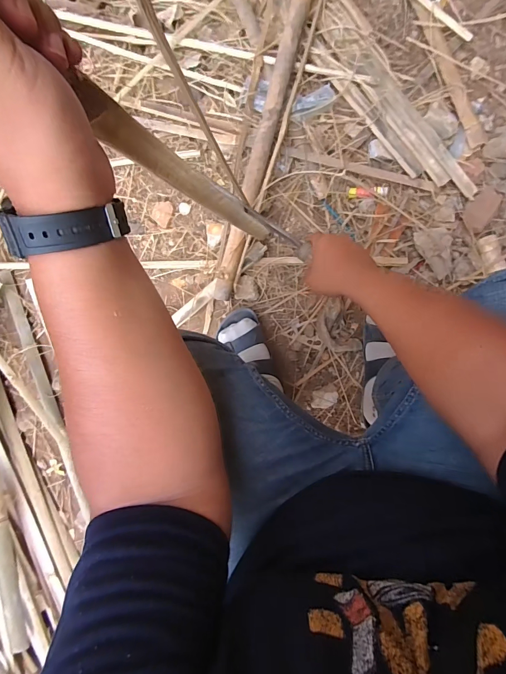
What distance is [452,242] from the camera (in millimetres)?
665

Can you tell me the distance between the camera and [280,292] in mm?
707

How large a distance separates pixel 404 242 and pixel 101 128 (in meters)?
0.62

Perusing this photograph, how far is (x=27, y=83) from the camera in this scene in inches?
5.69

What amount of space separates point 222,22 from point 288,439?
0.79 m

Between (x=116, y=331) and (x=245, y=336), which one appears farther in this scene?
(x=245, y=336)

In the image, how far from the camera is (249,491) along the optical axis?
1.115 feet

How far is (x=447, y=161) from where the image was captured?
2.094ft

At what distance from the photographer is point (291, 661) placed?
0.609 feet

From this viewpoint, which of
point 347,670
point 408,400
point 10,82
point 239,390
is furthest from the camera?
point 408,400

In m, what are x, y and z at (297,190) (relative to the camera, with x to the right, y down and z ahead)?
(0.093, -0.303, 0.695)

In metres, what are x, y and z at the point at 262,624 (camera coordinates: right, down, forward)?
(0.006, 0.178, 0.208)

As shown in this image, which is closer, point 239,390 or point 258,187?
point 239,390

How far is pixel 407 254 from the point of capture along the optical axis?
0.69m

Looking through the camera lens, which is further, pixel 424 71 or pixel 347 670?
pixel 424 71

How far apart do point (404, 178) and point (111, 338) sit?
669 millimetres

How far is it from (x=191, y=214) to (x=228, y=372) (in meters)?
0.49

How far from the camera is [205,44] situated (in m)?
0.65

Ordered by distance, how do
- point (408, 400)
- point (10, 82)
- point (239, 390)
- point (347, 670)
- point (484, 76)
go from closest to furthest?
point (10, 82), point (347, 670), point (239, 390), point (408, 400), point (484, 76)

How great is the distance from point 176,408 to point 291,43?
711mm

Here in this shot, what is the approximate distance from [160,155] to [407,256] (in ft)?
1.80

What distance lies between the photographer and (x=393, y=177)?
661 millimetres

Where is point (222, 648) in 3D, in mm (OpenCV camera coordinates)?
(-18, 179, 194)
